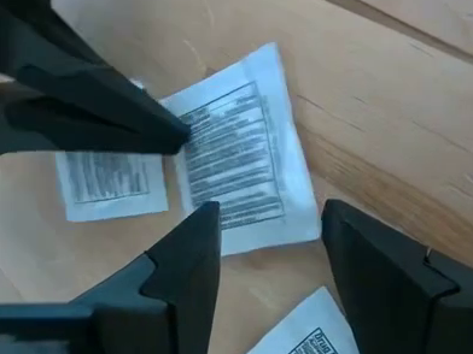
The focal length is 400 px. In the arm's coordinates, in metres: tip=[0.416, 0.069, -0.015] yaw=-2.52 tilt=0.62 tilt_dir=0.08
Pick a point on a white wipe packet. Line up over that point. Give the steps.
White wipe packet: pixel (241, 169)
Spot straight below the gripper: (284, 223)
Error right in the image ≈ -0.009 m
Error up in the image ≈ 0.015 m
Image right, in the arm's axes = (cos(yaw), sin(yaw)) = (cos(-2.52), sin(-2.52)) = (-0.813, -0.582)
Image up, in the arm's axes = (-sin(yaw), cos(yaw)) = (0.582, -0.813)
Move = error right × image right + error up × image up = -0.009 × (-0.813, -0.582) + 0.015 × (0.582, -0.813) = (0.016, -0.007) m
Target = tip + move = (0.416, 0.069) + (0.016, -0.007) = (0.432, 0.062) m
Length of the move = √(0.016² + (-0.007)²) = 0.017 m
Lined up already (within 0.02 m)? 0.017 < 0.02, so yes
